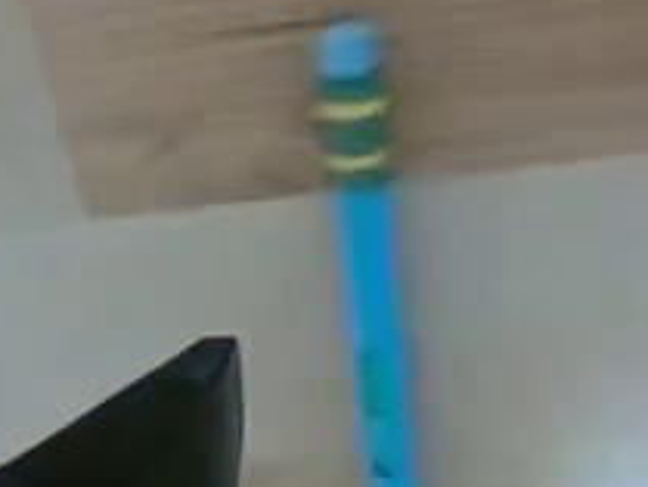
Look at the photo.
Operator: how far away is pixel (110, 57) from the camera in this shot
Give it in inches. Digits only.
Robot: 4.9
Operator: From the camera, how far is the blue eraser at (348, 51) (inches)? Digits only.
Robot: 4.6
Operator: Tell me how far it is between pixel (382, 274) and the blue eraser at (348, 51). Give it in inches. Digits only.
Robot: 1.2
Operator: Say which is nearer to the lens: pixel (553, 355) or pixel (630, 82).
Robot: pixel (630, 82)
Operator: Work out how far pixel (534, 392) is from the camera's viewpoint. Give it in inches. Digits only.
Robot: 5.5
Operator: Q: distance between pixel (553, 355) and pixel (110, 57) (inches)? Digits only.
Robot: 2.8
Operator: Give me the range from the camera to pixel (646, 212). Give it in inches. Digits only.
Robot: 4.9
